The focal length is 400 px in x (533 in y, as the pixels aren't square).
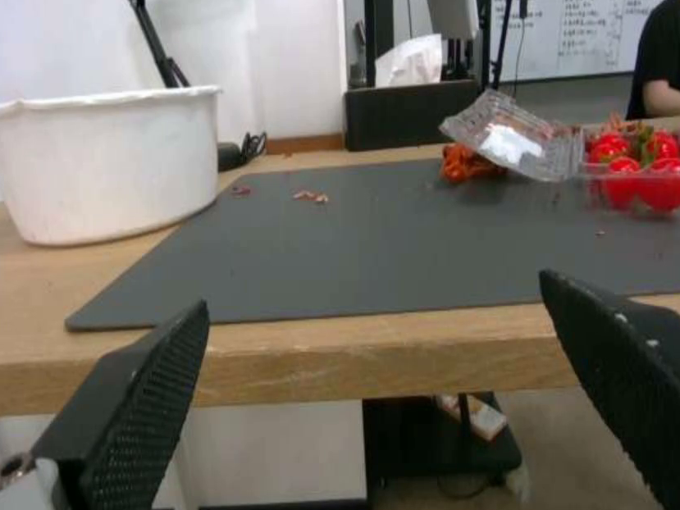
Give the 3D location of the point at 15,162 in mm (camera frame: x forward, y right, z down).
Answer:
(322, -265, -57)

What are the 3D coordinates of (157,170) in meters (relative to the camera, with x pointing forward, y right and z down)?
(0.358, -0.164, -0.057)

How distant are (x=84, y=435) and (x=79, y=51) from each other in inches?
36.06

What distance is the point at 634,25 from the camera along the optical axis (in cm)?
240.2

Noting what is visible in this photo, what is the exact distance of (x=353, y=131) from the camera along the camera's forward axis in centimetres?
70.7

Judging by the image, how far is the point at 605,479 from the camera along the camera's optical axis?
1.14 meters

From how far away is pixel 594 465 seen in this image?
46.43 inches

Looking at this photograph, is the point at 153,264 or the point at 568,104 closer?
the point at 153,264

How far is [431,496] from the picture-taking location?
3.744 feet

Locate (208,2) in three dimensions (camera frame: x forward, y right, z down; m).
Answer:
(0.771, -0.254, -0.366)

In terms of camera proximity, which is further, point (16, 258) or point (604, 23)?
point (604, 23)

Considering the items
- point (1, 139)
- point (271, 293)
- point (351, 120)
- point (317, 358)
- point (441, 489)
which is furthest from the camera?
point (441, 489)

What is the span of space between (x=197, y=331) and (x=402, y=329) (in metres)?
0.10

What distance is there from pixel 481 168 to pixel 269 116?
0.46 meters

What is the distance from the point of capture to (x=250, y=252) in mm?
299

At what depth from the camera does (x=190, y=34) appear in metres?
0.78

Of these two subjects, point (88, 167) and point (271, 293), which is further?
point (88, 167)

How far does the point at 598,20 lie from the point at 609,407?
9.672 ft

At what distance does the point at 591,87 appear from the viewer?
267.5cm

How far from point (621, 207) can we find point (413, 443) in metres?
1.01

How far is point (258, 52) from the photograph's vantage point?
0.75 metres

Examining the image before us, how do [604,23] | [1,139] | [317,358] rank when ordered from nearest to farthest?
1. [317,358]
2. [1,139]
3. [604,23]

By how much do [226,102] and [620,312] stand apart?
820 millimetres
